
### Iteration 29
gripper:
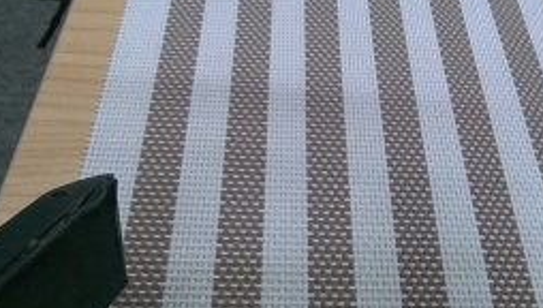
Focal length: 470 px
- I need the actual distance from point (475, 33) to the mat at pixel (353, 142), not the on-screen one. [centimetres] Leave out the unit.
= 6.6
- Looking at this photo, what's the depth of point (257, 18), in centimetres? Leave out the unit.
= 15.8
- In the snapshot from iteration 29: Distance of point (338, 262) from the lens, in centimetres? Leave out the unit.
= 11.5

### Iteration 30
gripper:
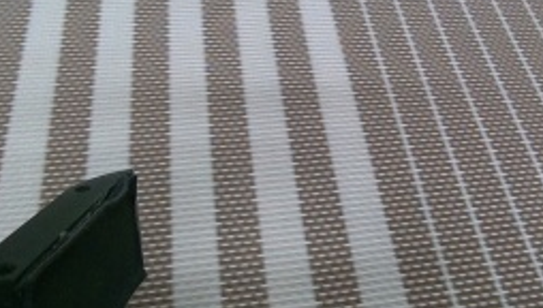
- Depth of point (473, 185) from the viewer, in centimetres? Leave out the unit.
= 13.0
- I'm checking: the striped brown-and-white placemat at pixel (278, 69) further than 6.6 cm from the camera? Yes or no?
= Yes.

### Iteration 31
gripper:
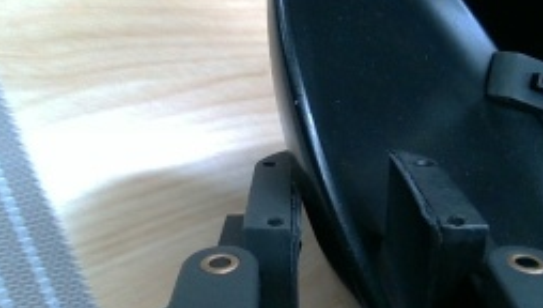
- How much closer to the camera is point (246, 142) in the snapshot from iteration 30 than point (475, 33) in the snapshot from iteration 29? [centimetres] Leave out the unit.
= 2.1
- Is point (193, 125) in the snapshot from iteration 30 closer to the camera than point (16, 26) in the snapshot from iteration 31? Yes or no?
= Yes.

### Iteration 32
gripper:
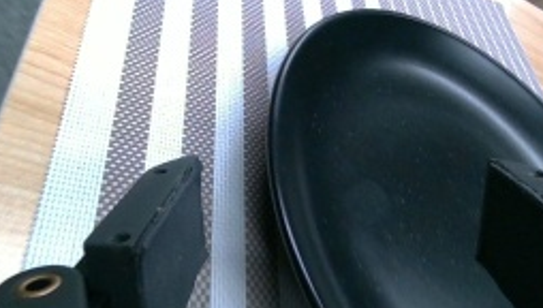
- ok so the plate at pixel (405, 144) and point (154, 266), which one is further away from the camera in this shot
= plate at pixel (405, 144)
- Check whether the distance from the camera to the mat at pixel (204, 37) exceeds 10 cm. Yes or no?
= Yes.

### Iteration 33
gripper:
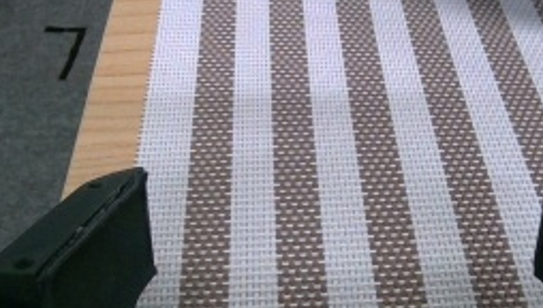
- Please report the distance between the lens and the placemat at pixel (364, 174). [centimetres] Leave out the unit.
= 12.3
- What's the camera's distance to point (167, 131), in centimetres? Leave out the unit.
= 13.5
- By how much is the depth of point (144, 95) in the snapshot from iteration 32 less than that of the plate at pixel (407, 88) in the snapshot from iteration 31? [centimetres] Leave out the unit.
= 3.6
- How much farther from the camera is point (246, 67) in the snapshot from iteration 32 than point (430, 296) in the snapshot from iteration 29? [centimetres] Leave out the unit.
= 8.4
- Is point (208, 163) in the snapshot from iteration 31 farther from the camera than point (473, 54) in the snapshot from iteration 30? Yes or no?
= Yes.
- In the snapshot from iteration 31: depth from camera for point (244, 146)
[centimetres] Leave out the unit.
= 25.3
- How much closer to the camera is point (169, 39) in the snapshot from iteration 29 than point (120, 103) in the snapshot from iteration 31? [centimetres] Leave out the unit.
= 6.6
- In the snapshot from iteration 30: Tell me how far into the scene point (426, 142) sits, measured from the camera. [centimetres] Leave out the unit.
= 13.8
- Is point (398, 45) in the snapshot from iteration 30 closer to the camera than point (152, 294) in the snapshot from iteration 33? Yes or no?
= No.
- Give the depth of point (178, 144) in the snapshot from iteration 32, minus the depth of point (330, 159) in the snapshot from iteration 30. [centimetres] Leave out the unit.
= 2.4
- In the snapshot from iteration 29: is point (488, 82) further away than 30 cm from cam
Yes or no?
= No.
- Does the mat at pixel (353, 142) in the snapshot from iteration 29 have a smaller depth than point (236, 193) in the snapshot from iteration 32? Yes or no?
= Yes.
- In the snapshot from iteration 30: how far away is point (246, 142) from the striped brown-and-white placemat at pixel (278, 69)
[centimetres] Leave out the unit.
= 2.9
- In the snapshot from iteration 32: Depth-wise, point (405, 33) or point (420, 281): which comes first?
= point (420, 281)
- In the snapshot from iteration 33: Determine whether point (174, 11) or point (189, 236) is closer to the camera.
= point (189, 236)
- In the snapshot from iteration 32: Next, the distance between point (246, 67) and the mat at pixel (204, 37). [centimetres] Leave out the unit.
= 2.1
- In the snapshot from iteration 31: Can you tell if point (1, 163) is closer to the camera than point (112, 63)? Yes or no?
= Yes.
